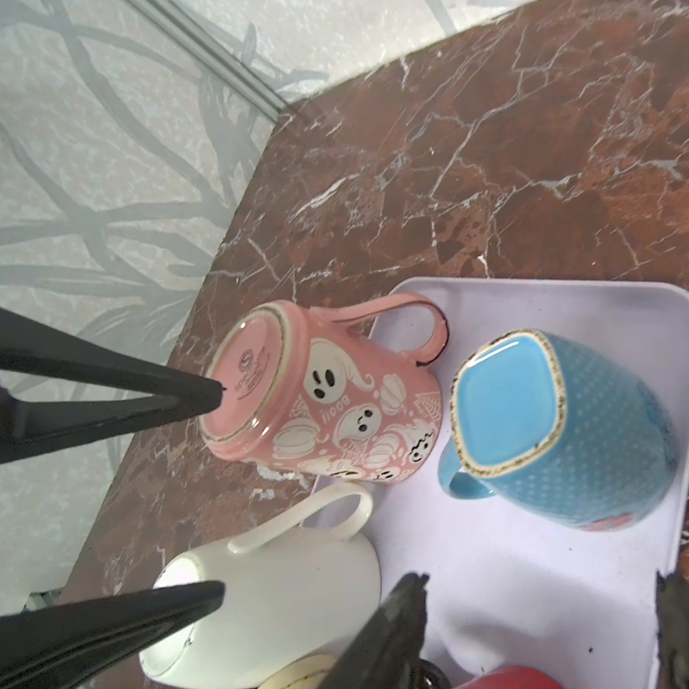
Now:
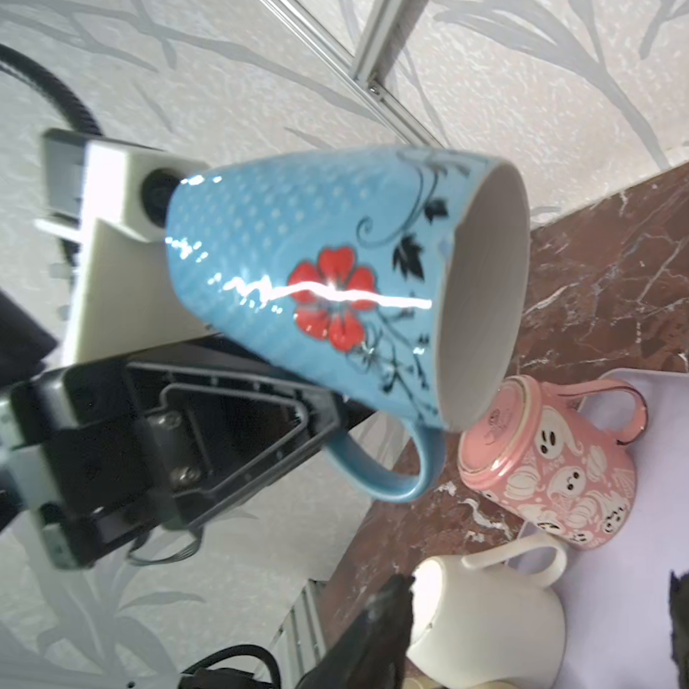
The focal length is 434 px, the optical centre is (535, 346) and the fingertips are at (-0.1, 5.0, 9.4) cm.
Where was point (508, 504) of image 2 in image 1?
[283, 465]
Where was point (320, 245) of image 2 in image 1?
out of view
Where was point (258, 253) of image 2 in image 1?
out of view
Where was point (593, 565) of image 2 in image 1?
[402, 500]
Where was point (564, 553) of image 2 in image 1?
[369, 496]
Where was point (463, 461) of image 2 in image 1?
[207, 427]
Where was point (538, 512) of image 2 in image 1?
[326, 464]
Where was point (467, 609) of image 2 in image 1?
[244, 599]
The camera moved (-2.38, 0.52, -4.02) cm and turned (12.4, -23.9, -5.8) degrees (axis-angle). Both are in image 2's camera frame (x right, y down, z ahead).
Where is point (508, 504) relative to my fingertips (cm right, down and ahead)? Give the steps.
Same point in image 1: (283, 465)
Lens distortion: small
Corrected for the turn = (283, 465) rotated by (-12.4, 23.9, 5.8) degrees = (464, 533)
Parallax in x = 464 - 508 = -44 px
Pixels from centre = 464 - 535 = -71 px
Depth = (focal length * move right - pixels from centre * move ahead) / parallax = (434 * (-2.38) - (-71) * (-4.02)) / (-44) = (-1032.92 - 285.42) / (-44) = -1318.34 / (-44) = 30.0 cm
Right of the camera: about -1.9 cm
Down from the camera: about 10.2 cm
Offset = (right, down, depth) - fingertips = (-1.9, 10.2, 30.0) - (-0.1, 5.0, 9.4) = (-1.8, 5.2, 20.6) cm
Would the fingertips close on that exact spot? no
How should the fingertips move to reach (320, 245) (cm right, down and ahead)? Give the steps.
Same point in image 1: out of view, so can't triangulate
Depth: about 11.3 cm
Right of the camera = (x - centre x) * depth / focal length = (320 - 535) * 11.3 / 434 = -5.6 cm
Down from the camera = (y - centre y) * depth / focal length = (245 - 346) * 11.3 / 434 = -2.6 cm
Offset = (right, down, depth) - fingertips = (-5.6, -2.6, 11.3) - (-0.1, 5.0, 9.4) = (-5.5, -7.6, 1.9) cm
Would the fingertips close on that exact spot? no
